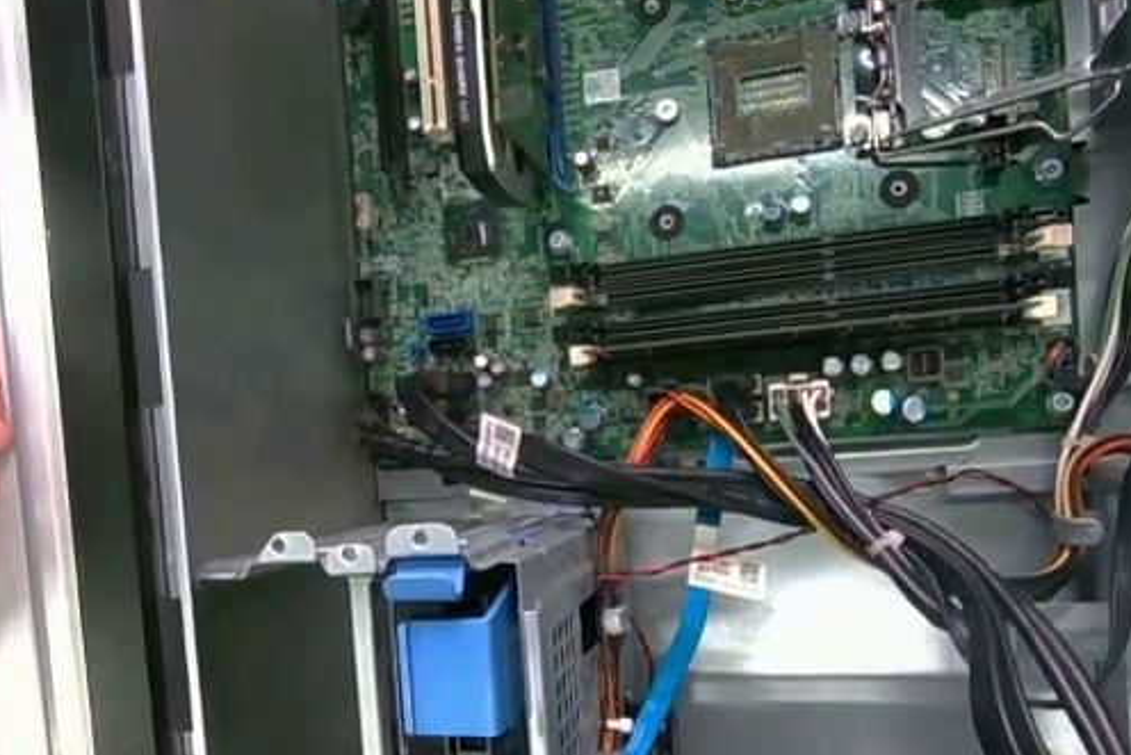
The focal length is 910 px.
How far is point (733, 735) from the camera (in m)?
0.341
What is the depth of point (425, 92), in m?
0.330
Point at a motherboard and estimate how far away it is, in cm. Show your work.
Pixel: (753, 172)
Endpoints: (356, 196), (1079, 196)
Apparent span = 1079 - 356 = 723 px
Real span ≈ 24.8 cm
Depth = focal length * real span / apparent span = 910 * 24.8 / 723 = 31.2 cm
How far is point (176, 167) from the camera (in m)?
0.221
